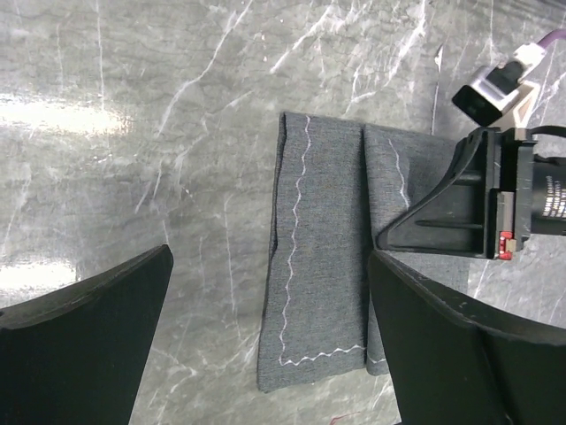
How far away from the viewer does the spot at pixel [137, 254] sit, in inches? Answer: 9.8in.
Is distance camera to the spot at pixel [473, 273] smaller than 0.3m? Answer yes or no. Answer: No.
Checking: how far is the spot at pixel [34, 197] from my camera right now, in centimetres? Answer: 21.7cm.
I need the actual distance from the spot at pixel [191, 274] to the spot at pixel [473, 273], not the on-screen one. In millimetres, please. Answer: 357mm.
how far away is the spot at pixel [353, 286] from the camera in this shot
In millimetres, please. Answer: 346mm.
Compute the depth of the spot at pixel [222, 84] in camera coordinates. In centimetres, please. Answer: 26.0cm.
